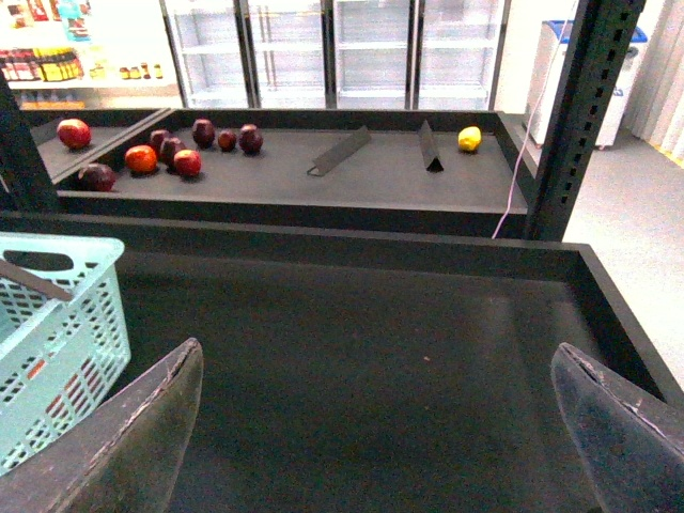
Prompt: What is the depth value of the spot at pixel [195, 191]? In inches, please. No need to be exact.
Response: Approx. 44 in.

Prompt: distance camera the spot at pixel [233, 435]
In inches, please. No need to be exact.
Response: Approx. 21 in.

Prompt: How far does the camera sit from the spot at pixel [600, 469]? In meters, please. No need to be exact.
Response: Approx. 0.08 m.

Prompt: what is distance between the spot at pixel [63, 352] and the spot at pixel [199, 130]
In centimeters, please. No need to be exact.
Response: Approx. 109 cm.

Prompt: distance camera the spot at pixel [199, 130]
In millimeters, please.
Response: Approx. 1397 mm.

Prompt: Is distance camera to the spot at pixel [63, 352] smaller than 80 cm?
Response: Yes.

